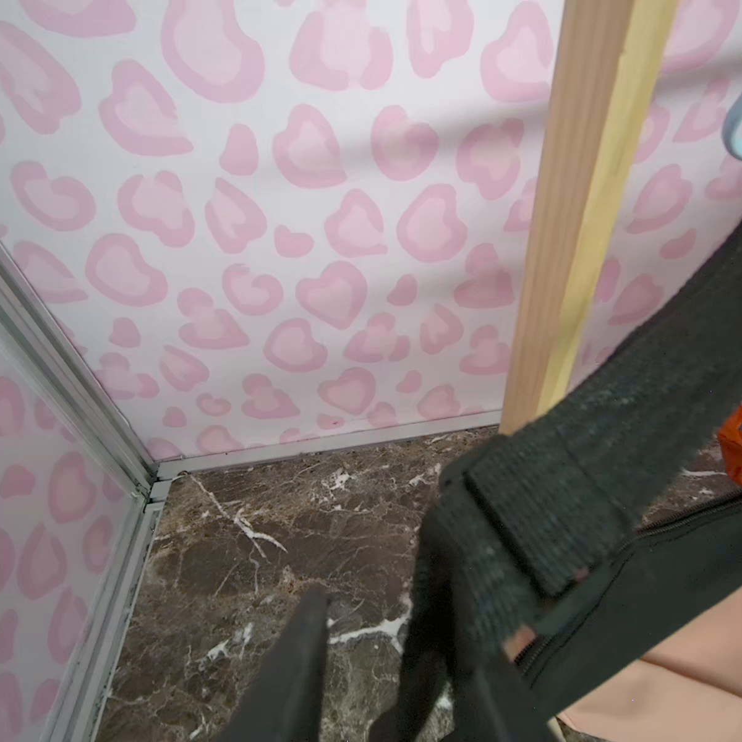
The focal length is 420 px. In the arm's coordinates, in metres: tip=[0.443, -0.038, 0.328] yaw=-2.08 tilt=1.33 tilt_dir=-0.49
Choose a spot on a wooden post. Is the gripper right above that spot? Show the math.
Wooden post: pixel (576, 224)
Going straight down, the gripper lands: below the image
Error right in the image ≈ 0.061 m
Error up in the image ≈ 0.080 m
Image right, in the arm's axes = (cos(yaw), sin(yaw)) = (cos(-2.08), sin(-2.08)) = (-0.487, -0.873)
Image up, in the arm's axes = (-sin(yaw), cos(yaw)) = (0.873, -0.487)
Move = error right × image right + error up × image up = 0.061 × (-0.487, -0.873) + 0.080 × (0.873, -0.487) = (0.040, -0.092) m
New position = tip + move = (0.443, -0.038) + (0.040, -0.092) = (0.483, -0.130) m
Distance to move = √(0.040² + (-0.092)²) = 0.100 m
Lined up (within 0.02 m)? 0.100 ≥ 0.02, so no
